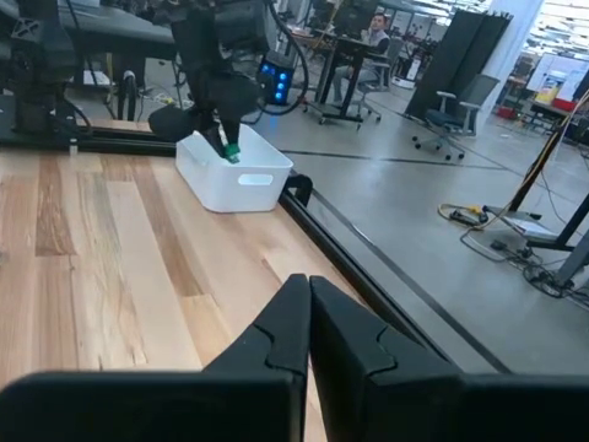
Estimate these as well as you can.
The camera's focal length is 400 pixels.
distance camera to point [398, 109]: 593.4 centimeters
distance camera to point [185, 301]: 41.2 centimeters
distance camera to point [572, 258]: 270.3 centimeters
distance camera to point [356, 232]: 264.6 centimeters
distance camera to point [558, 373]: 195.6 centimeters
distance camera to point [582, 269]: 272.6 centimeters
